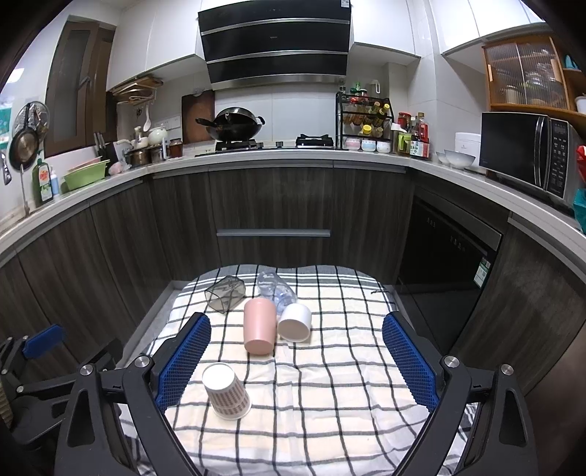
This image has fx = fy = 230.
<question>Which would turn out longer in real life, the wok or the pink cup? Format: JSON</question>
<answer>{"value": "wok"}</answer>
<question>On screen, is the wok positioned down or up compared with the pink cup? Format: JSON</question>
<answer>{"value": "up"}</answer>
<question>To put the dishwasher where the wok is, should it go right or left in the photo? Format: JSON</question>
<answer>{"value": "left"}</answer>
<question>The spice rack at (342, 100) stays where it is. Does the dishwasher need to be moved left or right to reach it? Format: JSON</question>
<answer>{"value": "left"}</answer>
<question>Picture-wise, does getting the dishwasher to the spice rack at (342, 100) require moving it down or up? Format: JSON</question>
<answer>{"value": "up"}</answer>
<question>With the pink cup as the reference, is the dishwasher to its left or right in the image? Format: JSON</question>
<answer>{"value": "right"}</answer>
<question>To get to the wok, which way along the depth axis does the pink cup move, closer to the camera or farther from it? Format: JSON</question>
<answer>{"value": "farther"}</answer>
